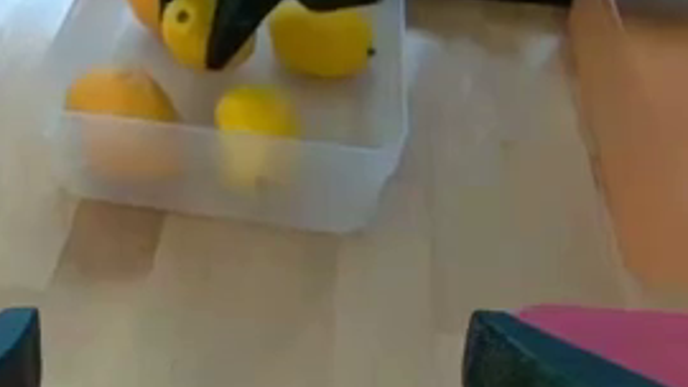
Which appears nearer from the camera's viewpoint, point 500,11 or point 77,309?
point 77,309

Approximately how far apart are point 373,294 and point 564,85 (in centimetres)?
22.3

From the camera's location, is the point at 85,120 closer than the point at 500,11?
Yes

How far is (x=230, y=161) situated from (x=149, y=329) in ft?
0.294

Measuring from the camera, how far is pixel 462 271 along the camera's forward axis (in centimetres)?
43.5

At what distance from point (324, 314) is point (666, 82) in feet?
0.990

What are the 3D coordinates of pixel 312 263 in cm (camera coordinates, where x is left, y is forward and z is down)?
(1.8, 42.3, 3.6)

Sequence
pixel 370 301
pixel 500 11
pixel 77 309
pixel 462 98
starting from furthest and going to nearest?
pixel 500 11, pixel 462 98, pixel 370 301, pixel 77 309

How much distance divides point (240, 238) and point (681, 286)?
0.221 metres

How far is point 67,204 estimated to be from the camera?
16.68 inches

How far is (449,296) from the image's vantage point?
16.59 inches

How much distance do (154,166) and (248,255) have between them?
66mm

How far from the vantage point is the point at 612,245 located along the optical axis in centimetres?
46.4

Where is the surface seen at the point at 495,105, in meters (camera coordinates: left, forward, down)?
(-0.089, 0.535, -0.054)

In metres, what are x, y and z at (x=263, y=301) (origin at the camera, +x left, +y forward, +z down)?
(0.040, 0.401, 0.053)

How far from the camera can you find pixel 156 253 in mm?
411

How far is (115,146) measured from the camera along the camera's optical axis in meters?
0.397

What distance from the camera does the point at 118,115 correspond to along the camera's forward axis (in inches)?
15.86

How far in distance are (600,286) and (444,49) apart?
0.656 ft

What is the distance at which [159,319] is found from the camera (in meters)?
0.384

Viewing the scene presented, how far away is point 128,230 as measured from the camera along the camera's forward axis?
419 millimetres

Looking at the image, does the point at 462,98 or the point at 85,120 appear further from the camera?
the point at 462,98

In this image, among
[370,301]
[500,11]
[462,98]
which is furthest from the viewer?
[500,11]
